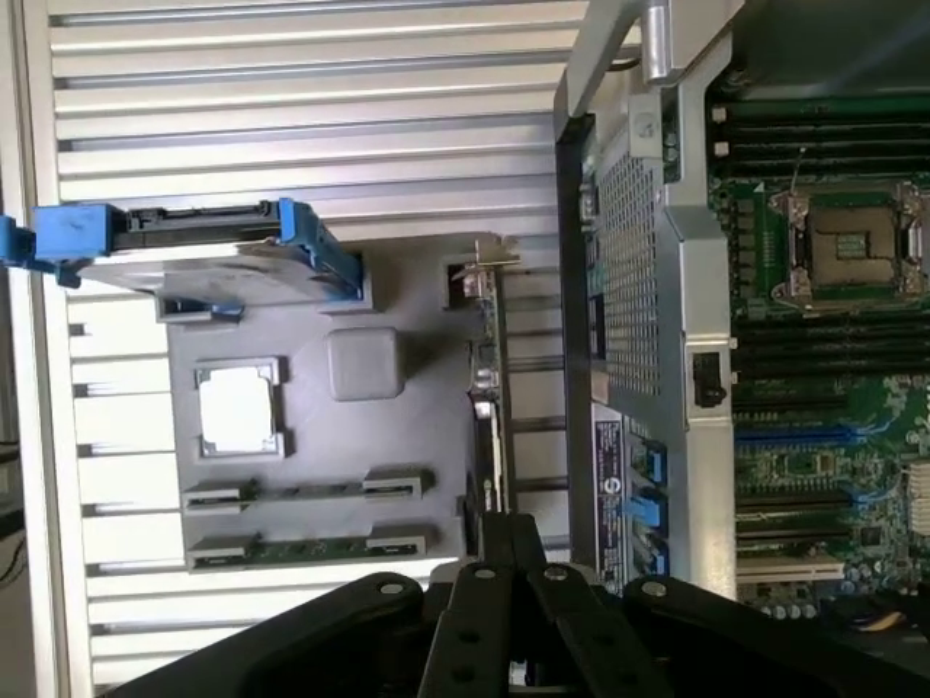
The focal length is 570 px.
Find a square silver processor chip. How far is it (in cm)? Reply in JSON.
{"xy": [240, 429], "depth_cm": 35.4}
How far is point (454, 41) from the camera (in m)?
0.371
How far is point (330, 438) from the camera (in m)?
0.367
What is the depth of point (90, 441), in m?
0.374
